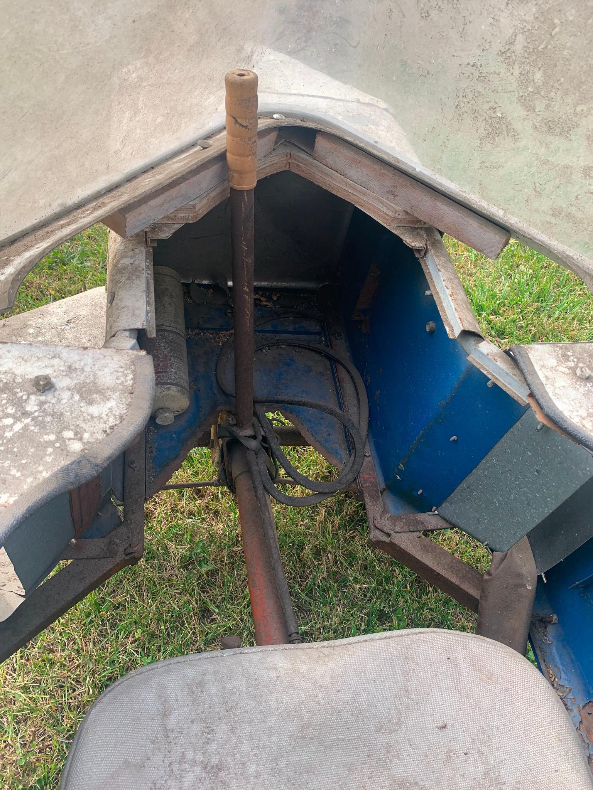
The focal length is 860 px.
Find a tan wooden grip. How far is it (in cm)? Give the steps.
Location: (242, 127)
Opposite edges: (240, 69), (242, 189)
Apparent span = √((242 - 240)² + (189 - 69)²) = 120 px
Actual span ≈ 12.3 cm
Distance = focal length · actual span / apparent span = 860 · 12.3 / 120 = 88.2 cm
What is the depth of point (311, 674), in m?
0.847
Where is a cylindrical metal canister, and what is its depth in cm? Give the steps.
Location: (168, 347)
Opposite edges: (167, 266), (170, 421)
Apparent span = √((170 - 167)² + (421 - 266)²) = 155 px
Actual span ≈ 21.0 cm
Distance = focal length · actual span / apparent span = 860 · 21.0 / 155 = 116.5 cm
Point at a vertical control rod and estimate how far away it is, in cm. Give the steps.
Location: (244, 223)
Opposite edges: (240, 69), (244, 432)
Apparent span = √((244 - 240)² + (432 - 69)²) = 363 px
Actual span ≈ 40.4 cm
Distance = focal length · actual span / apparent span = 860 · 40.4 / 363 = 95.7 cm
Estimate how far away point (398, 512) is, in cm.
121.5
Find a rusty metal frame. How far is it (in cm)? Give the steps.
Location: (403, 525)
Opposite edges: (320, 295), (472, 610)
Apparent span = √((472 - 320)² + (610 - 295)²) = 350 px
Actual span ≈ 48.0 cm
Distance = focal length · actual span / apparent span = 860 · 48.0 / 350 = 117.9 cm
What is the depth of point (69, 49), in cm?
99.3
